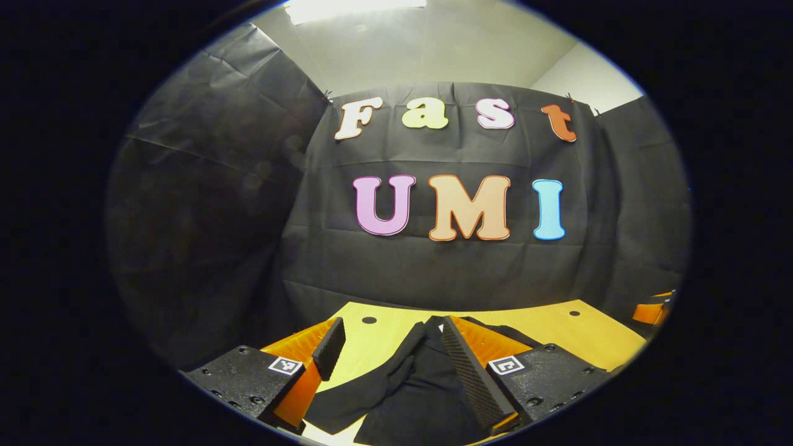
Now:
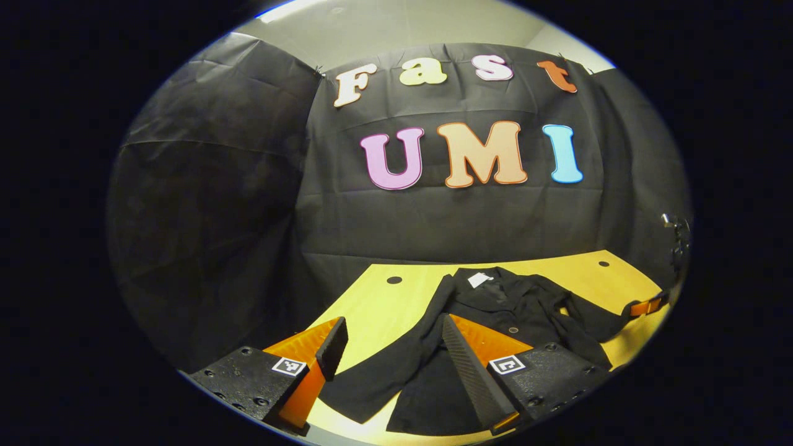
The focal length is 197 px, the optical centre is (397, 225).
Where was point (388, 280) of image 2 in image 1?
[363, 319]
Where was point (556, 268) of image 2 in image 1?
[526, 319]
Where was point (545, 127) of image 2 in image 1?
[535, 183]
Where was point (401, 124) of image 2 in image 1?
[395, 169]
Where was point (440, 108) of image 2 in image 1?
[435, 157]
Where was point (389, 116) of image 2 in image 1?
[385, 159]
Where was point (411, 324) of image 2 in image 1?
[380, 361]
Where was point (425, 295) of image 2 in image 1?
[396, 337]
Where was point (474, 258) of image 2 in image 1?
[448, 307]
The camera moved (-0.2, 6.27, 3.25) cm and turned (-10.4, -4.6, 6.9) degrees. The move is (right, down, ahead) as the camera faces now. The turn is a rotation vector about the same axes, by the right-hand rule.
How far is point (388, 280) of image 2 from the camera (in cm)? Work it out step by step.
Same point in image 1: (363, 319)
Lens distortion: too large to triangulate
Depth by eye: about 59.4 cm
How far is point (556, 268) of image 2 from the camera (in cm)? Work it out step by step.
Same point in image 1: (526, 319)
Lens distortion: too large to triangulate
Depth by eye: about 48.3 cm
